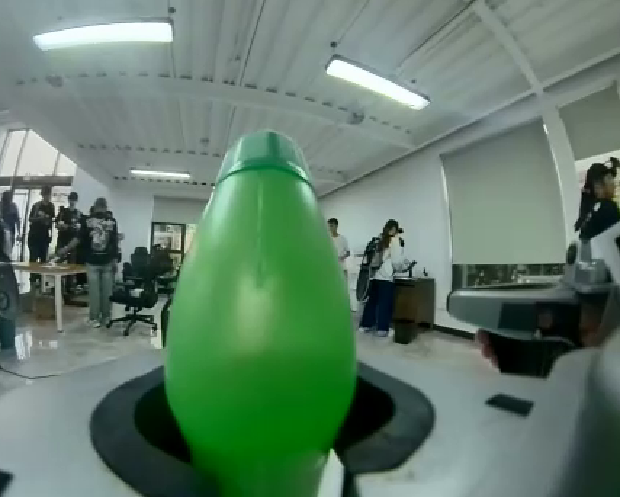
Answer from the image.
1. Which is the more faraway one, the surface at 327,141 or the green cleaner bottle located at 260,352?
the surface at 327,141
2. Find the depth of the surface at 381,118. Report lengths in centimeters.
283.2cm
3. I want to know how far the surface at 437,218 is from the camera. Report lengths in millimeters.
3362mm
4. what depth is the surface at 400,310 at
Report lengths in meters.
3.079m
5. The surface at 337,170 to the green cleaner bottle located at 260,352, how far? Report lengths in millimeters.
5100mm
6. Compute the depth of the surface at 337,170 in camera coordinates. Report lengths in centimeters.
480.1cm
